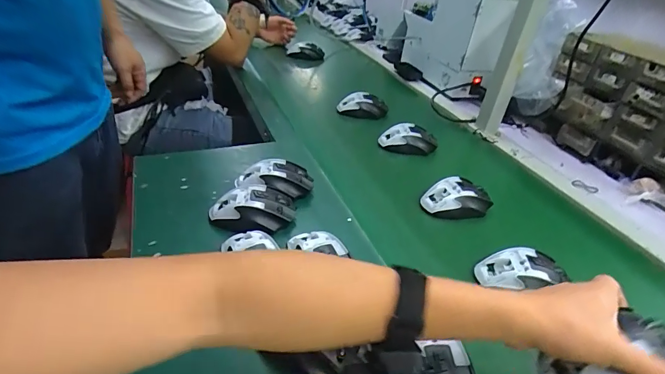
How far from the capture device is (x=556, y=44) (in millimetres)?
917

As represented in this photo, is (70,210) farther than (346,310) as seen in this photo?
Yes

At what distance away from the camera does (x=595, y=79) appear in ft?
2.474

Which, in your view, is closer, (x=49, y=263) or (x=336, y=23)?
(x=49, y=263)

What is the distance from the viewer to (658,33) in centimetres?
87.3

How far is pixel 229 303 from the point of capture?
0.255m

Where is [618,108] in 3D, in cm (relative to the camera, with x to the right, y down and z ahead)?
(53.6, -14.7, 74.4)

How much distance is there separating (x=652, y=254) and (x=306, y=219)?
19.61 inches

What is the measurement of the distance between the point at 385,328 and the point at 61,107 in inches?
23.34

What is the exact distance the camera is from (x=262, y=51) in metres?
1.320

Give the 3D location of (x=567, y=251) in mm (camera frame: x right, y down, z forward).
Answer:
(378, 103, 638)

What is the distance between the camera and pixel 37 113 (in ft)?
1.807

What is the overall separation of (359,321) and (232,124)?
1022mm

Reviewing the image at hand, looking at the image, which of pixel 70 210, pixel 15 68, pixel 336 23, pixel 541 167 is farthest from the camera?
pixel 336 23

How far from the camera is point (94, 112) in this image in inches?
27.18

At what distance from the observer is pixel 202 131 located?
1.105 m

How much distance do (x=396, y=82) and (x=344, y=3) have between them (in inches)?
31.97

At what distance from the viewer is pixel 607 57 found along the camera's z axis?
754 millimetres

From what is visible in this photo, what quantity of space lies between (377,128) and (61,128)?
25.58 inches

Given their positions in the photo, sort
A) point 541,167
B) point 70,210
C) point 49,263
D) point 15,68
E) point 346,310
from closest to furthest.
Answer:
point 49,263, point 346,310, point 15,68, point 70,210, point 541,167

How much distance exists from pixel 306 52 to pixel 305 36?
0.144 metres

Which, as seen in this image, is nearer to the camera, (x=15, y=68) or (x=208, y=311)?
(x=208, y=311)

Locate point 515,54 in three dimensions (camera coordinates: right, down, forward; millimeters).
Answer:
(368, -268, 798)
